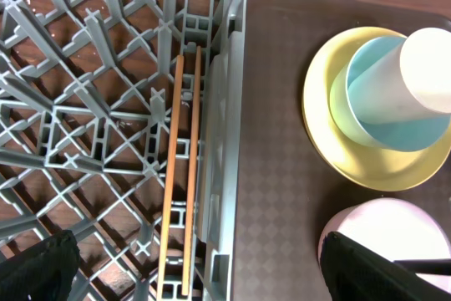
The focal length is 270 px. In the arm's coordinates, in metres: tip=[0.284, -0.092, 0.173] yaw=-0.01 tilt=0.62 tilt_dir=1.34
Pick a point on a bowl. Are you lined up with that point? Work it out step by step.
Bowl: pixel (408, 136)
Where the gripper would land, going straight down: (169, 212)
Error right in the image ≈ 0.243 m
Error up in the image ≈ 0.076 m
Image right, in the arm's axes = (cos(yaw), sin(yaw)) = (cos(-0.01), sin(-0.01)) = (1.000, -0.010)
Image up, in the arm's axes = (-sin(yaw), cos(yaw)) = (0.010, 1.000)
Move = error right · image right + error up · image up = 0.243 · (1.000, -0.010) + 0.076 · (0.010, 1.000) = (0.244, 0.074) m
Goal = tip + move = (0.284, -0.092) + (0.244, 0.074) = (0.528, -0.018) m
Distance to move = √(0.244² + 0.074²) = 0.255 m
Lined up (within 0.02 m)? 0.255 ≥ 0.02, so no
